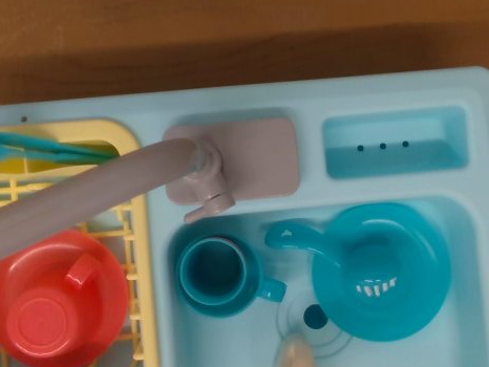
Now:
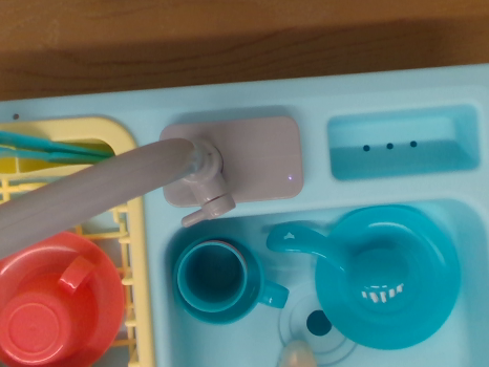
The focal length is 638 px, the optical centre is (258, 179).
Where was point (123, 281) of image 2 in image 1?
[127, 277]
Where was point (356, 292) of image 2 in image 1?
[351, 286]
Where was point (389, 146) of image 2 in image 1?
[382, 146]
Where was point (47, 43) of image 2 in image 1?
[52, 48]
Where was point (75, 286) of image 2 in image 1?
[81, 282]
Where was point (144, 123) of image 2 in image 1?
[147, 125]
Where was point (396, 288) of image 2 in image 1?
[389, 282]
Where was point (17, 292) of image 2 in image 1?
[25, 287]
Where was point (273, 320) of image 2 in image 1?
[271, 313]
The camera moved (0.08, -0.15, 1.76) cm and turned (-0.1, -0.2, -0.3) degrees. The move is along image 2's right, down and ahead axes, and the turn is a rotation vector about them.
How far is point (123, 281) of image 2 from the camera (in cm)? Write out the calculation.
Same point in image 1: (127, 277)
Lens distortion: small
With the camera's turn undone = (127, 277) rotated by (0.1, 0.2, 0.3) degrees = (129, 275)
Shift in x = 129 − 123 = 6 px, too small to triangulate
Depth ≈ 38.8 cm
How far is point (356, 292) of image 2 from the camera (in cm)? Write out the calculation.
Same point in image 1: (351, 286)
Lens distortion: small
With the camera's turn undone = (351, 286) rotated by (0.1, 0.2, 0.3) degrees = (353, 285)
Shift in y = 285 − 292 = -7 px, too small to triangulate
Depth ≈ 43.0 cm
